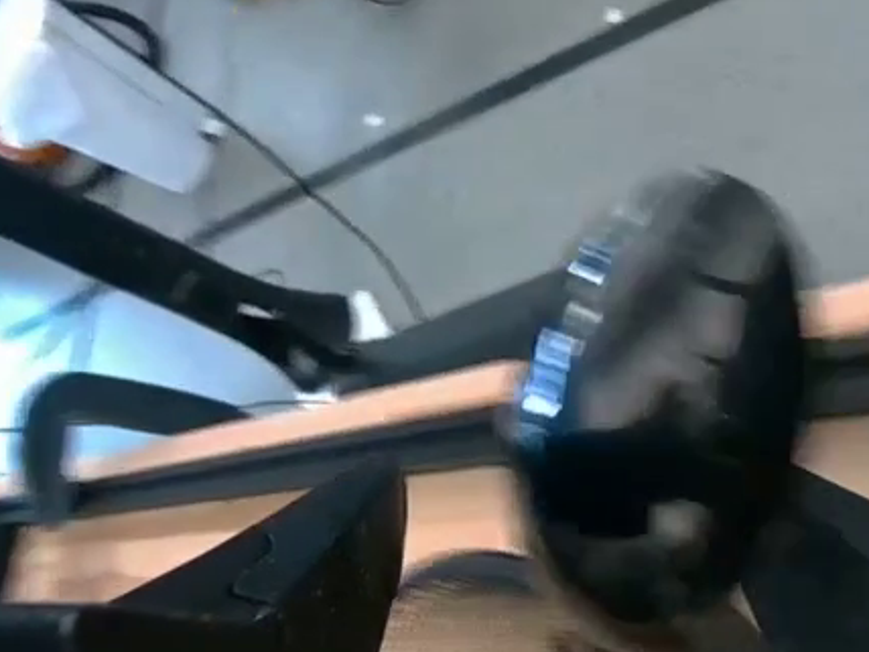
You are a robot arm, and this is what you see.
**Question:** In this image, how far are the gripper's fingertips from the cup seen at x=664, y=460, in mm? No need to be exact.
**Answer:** 20 millimeters

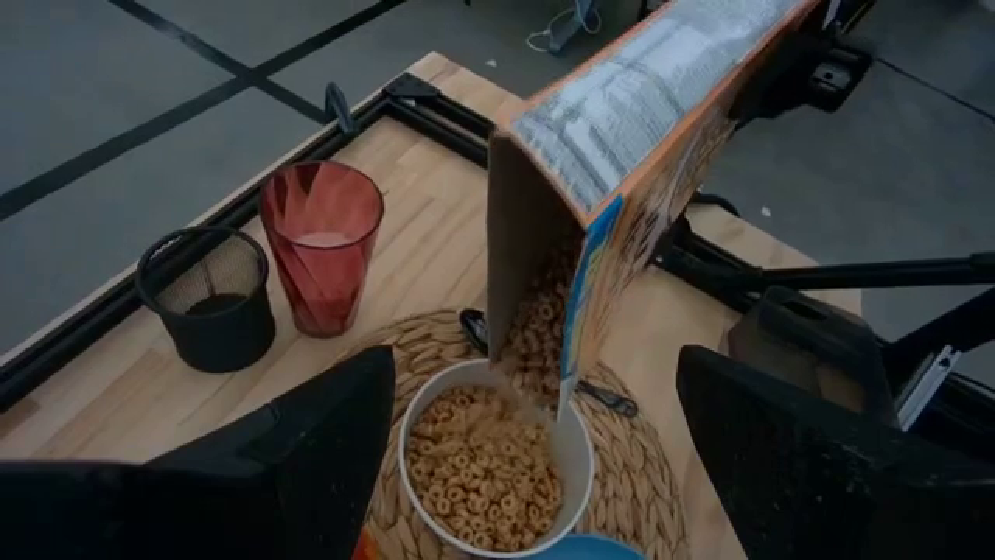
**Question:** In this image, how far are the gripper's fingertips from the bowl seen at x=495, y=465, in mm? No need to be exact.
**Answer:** 312 millimeters

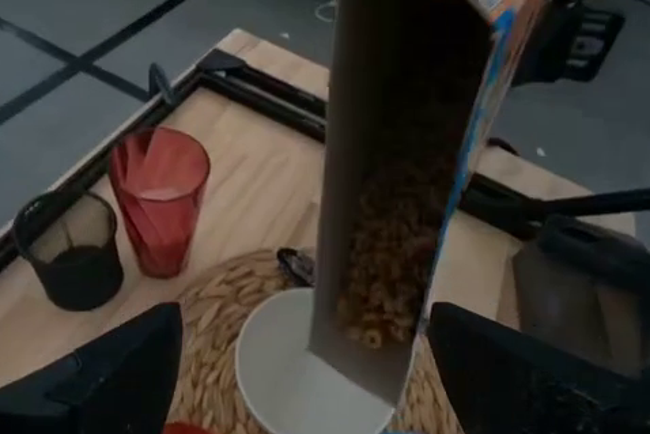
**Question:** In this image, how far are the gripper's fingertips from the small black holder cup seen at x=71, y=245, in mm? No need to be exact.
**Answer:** 444 millimeters

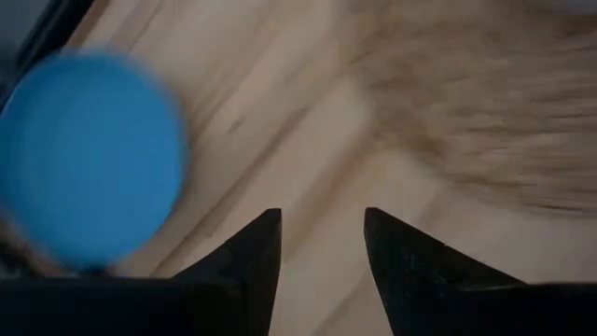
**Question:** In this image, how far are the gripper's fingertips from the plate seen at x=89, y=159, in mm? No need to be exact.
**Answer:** 301 millimeters

